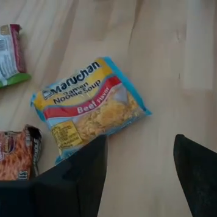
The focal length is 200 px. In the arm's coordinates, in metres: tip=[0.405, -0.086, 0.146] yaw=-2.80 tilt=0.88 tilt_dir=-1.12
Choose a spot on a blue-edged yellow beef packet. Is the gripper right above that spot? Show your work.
Blue-edged yellow beef packet: pixel (87, 103)
Going straight down, the gripper lands at: (151, 188)
Offset right in the picture ≈ -0.076 m
Offset up in the picture ≈ 0.099 m
Picture right, in the arm's axes = (cos(yaw), sin(yaw)) = (cos(-2.80), sin(-2.80)) = (-0.942, -0.335)
Picture up, in the arm's axes = (-sin(yaw), cos(yaw)) = (0.335, -0.942)
Move = offset right × picture right + offset up × picture up = -0.076 × (-0.942, -0.335) + 0.099 × (0.335, -0.942) = (0.105, -0.068) m
New position = tip + move = (0.405, -0.086) + (0.105, -0.068) = (0.510, -0.154) m
Distance to move = √(0.105² + (-0.068)²) = 0.125 m
Lined up (within 0.02 m)? 0.125 ≥ 0.02, so no
